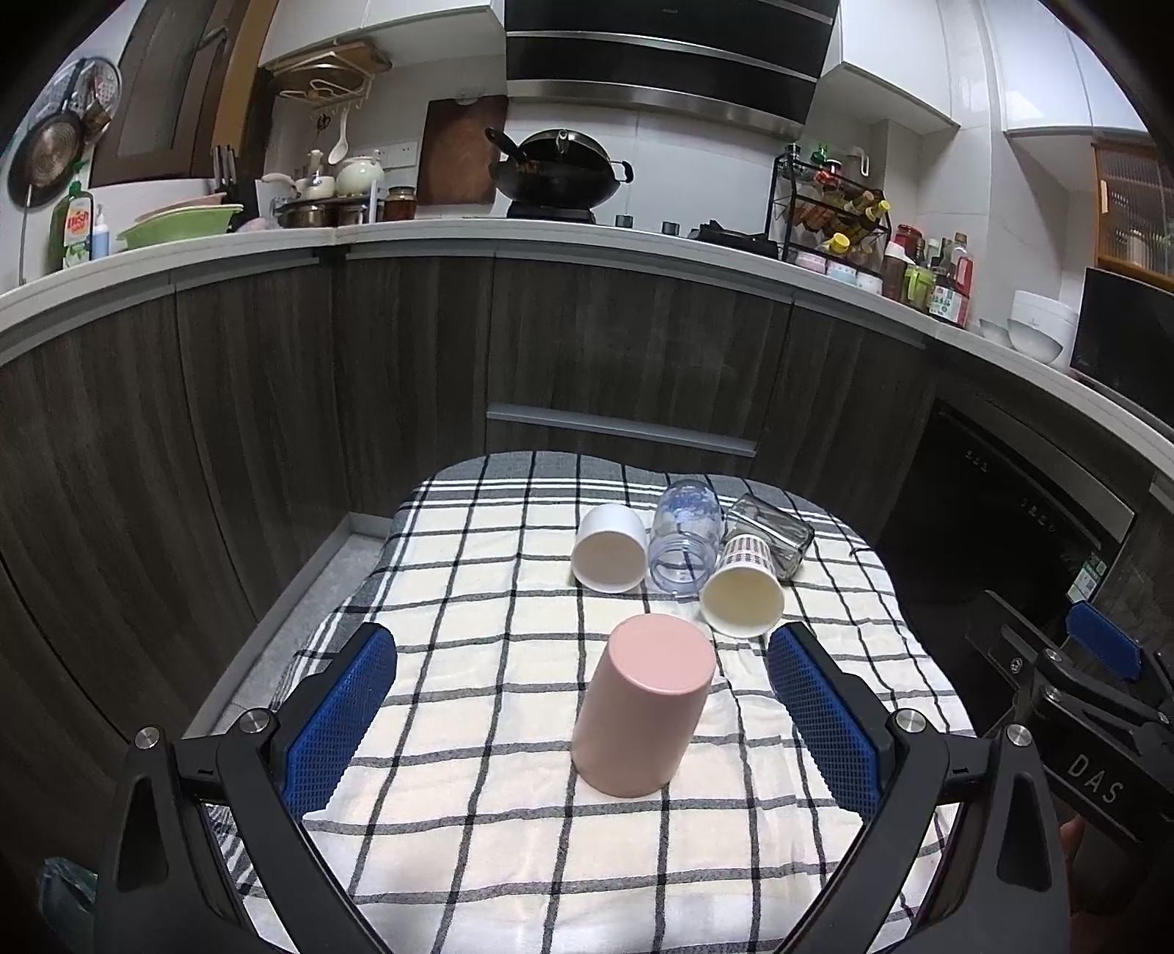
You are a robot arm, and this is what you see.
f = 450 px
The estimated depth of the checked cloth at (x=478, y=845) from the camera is 19.8 centimetres.
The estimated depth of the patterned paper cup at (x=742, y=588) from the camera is 36.3 centimetres.
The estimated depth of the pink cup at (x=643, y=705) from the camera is 20.1 centimetres.
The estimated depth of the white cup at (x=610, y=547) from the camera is 39.1 centimetres.
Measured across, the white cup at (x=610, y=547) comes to 6.5 centimetres.
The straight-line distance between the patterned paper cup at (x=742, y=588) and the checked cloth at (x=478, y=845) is 28.4 centimetres.
